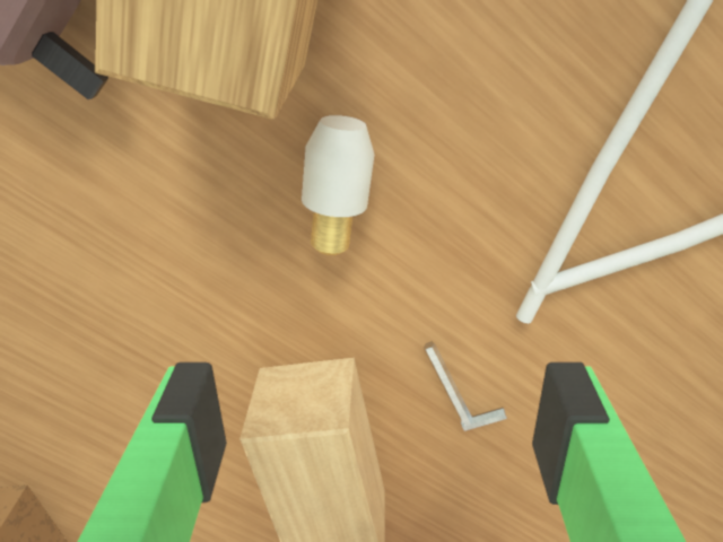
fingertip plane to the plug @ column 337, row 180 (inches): 1.7
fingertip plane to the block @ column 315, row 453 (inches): 1.1
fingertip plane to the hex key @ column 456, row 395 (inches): 2.3
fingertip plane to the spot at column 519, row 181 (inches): 2.4
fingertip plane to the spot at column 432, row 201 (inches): 2.4
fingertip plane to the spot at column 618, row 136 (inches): 2.2
